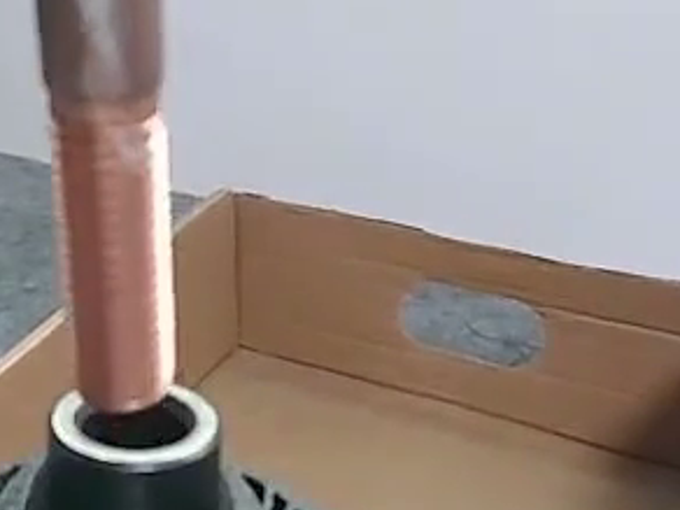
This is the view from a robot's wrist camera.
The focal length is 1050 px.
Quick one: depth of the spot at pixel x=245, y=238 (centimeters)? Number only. 39.9
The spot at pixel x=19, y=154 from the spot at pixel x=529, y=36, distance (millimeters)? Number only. 298
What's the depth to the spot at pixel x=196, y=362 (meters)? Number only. 0.392
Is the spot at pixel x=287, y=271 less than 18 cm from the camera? no
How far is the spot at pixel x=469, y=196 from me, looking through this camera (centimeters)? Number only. 49.1
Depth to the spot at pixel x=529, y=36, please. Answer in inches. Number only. 17.8
